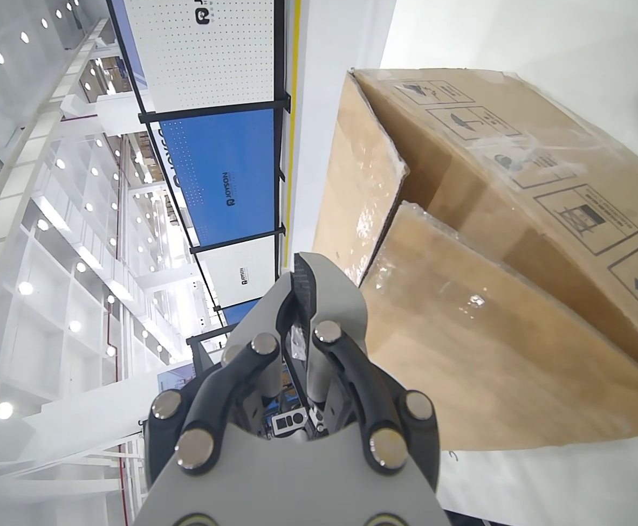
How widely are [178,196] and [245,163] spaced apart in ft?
2.191

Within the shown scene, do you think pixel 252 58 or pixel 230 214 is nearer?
pixel 252 58

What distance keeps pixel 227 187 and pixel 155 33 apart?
120.2 centimetres

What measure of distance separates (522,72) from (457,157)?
0.182 metres

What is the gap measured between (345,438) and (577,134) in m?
0.231

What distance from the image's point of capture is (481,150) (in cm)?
12.8

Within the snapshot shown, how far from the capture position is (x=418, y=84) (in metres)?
0.166

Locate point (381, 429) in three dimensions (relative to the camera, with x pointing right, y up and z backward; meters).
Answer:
(0.015, -0.042, -0.066)

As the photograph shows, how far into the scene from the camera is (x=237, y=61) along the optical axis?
180.2 cm

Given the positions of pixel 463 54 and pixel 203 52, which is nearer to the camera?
pixel 463 54

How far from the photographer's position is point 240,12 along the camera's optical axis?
159.2 centimetres

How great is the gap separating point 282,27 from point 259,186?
1.270 m

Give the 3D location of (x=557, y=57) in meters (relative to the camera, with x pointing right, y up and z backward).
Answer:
(0.186, 0.159, -0.190)

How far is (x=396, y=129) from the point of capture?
15.0cm

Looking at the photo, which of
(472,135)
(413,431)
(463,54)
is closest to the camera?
(413,431)

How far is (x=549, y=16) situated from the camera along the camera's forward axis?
185 mm

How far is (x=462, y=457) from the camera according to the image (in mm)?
477

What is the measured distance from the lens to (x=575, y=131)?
0.168 m

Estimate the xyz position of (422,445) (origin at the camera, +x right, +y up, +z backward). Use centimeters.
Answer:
(2.7, -4.8, -6.8)

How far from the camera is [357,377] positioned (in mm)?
77

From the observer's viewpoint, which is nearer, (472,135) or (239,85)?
(472,135)

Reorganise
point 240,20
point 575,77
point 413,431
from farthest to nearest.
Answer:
1. point 240,20
2. point 575,77
3. point 413,431

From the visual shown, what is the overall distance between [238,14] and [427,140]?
2.228 metres
